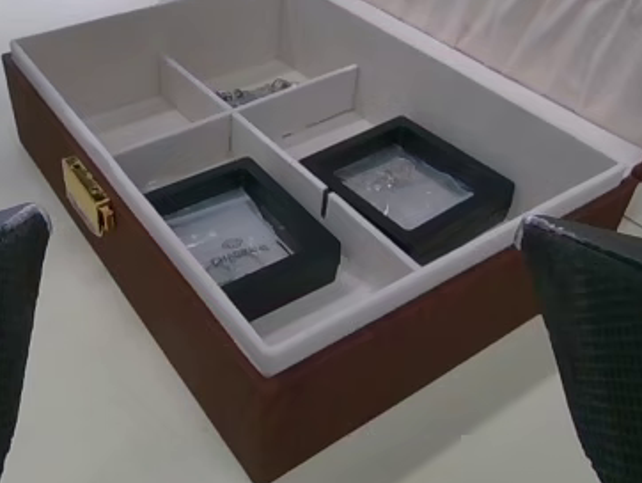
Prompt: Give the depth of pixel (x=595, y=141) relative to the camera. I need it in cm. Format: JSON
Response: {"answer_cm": 29.7}

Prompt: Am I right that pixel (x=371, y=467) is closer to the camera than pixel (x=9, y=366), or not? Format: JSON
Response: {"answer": false}

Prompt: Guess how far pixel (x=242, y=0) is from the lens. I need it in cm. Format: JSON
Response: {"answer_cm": 36.4}

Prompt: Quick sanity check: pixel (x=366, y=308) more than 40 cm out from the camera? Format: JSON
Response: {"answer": false}

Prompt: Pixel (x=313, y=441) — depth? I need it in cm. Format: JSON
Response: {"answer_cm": 22.3}

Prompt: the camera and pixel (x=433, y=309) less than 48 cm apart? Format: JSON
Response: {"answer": true}

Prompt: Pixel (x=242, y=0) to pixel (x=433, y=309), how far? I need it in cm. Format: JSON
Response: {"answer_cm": 22.4}

